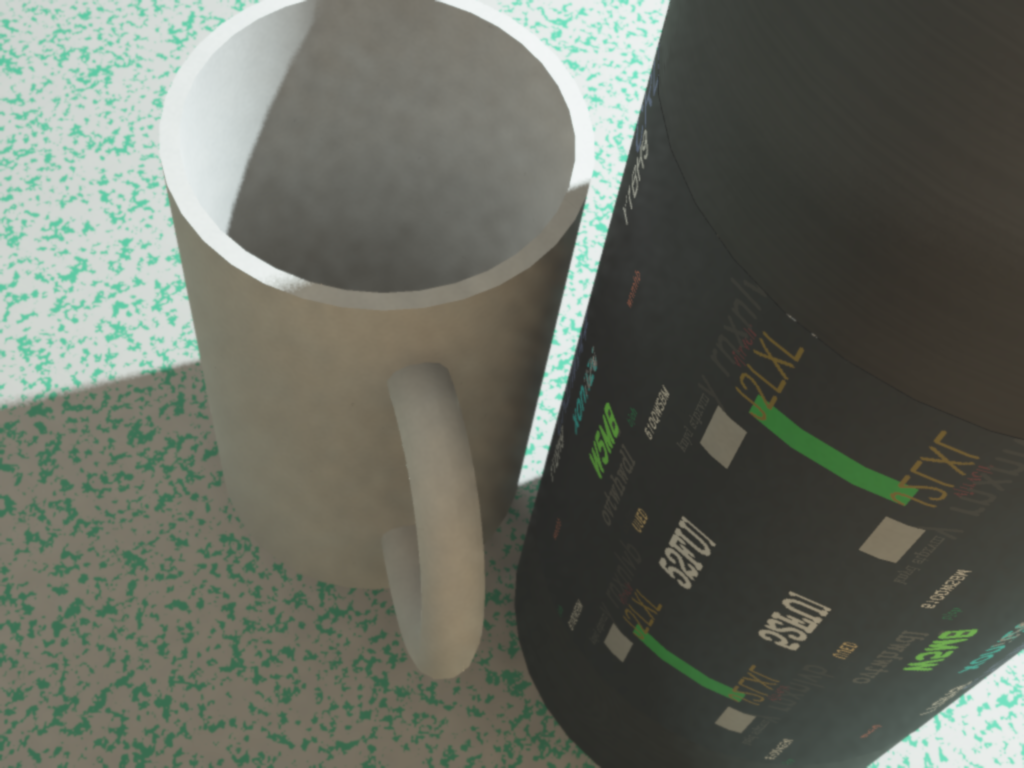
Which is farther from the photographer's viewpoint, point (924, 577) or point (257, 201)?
point (257, 201)

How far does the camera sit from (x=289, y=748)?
255 millimetres

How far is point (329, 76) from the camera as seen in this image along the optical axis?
9.04 inches

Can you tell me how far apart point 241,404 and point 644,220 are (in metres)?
0.098

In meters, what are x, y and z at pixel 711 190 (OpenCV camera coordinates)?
(0.020, -0.020, 0.131)

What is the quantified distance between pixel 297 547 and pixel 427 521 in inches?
3.19

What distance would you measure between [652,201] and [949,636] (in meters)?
0.070

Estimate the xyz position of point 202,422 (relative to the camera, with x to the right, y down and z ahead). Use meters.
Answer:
(-0.070, 0.009, 0.289)

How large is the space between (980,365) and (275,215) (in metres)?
0.166

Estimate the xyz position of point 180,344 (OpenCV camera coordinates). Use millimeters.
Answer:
(-77, -9, 299)

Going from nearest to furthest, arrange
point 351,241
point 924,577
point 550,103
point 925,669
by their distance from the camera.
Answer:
point 924,577, point 925,669, point 550,103, point 351,241

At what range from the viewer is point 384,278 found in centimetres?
28.6

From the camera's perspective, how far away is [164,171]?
0.192 metres

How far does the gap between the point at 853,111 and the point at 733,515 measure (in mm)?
66

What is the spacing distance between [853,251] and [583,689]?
0.141 meters

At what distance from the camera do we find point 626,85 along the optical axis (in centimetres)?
35.6

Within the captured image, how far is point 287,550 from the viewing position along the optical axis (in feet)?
0.874

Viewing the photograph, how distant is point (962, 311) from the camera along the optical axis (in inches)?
4.46

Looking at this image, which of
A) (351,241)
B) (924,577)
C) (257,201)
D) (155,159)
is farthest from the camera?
(155,159)

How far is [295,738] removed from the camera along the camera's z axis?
0.839ft

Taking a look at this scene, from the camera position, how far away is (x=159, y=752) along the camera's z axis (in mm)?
252

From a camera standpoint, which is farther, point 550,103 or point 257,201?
point 257,201

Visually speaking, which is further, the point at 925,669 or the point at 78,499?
the point at 78,499
